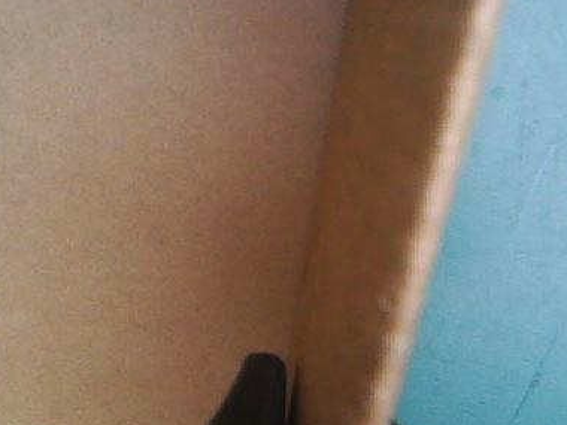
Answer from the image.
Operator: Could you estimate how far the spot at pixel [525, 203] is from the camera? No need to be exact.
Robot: 0.20 m
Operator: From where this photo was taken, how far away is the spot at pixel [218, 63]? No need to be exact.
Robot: 0.19 m
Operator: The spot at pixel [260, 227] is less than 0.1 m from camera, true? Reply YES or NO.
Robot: NO
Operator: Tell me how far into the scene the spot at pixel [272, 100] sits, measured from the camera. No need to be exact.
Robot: 0.19 m
